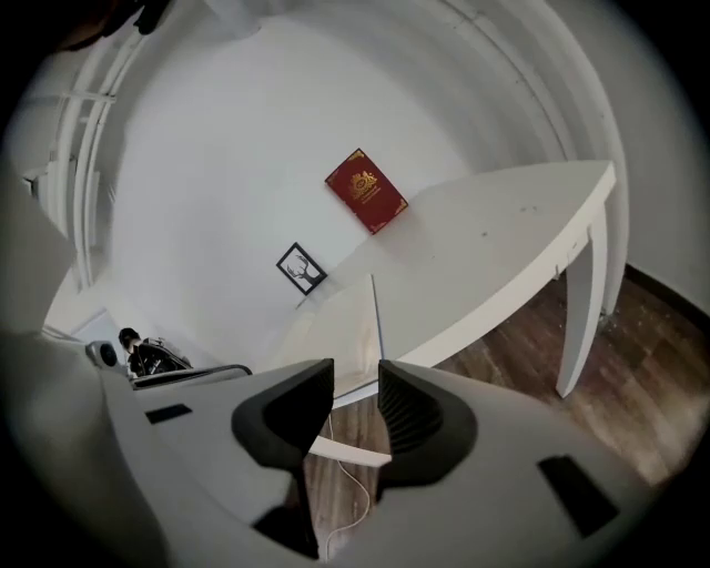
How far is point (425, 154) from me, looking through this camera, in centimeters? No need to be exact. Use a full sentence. Point (425, 154) sits 51 cm from the camera.
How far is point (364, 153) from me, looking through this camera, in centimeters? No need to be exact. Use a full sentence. Point (364, 153) sits 49 cm from the camera.
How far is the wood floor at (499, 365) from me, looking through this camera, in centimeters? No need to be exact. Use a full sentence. The wood floor at (499, 365) sits 55 cm from the camera.
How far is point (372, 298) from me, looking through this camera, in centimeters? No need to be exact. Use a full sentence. Point (372, 298) sits 24 cm from the camera.
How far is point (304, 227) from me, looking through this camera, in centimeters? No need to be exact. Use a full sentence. Point (304, 227) sits 65 cm from the camera.
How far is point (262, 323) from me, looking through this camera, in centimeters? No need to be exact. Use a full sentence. Point (262, 323) sits 86 cm from the camera.
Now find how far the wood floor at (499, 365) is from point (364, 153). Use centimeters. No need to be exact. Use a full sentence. The segment joining point (364, 153) and the wood floor at (499, 365) has a length of 100 cm.
